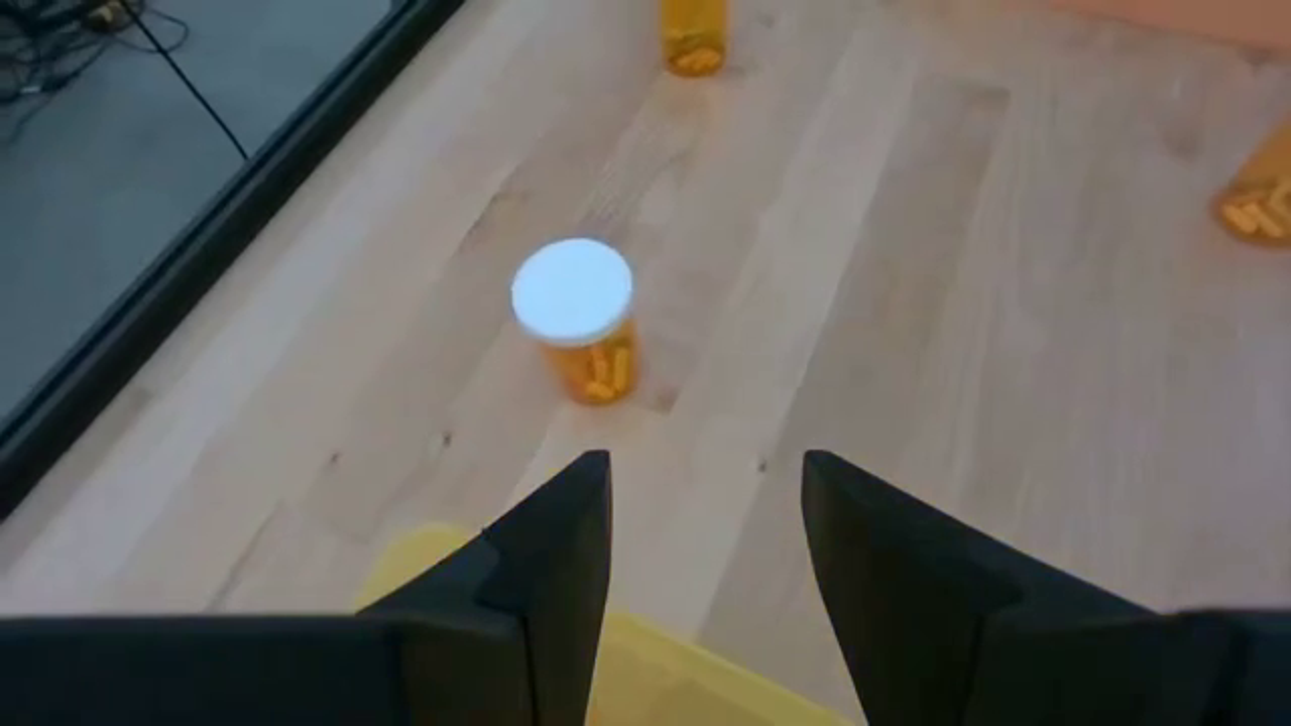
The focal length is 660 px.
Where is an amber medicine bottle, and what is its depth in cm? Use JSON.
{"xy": [682, 43], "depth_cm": 36.5}
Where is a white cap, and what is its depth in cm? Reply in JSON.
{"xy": [571, 285], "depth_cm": 24.0}
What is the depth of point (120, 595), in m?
0.269
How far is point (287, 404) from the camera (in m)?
0.304
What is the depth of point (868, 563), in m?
0.080
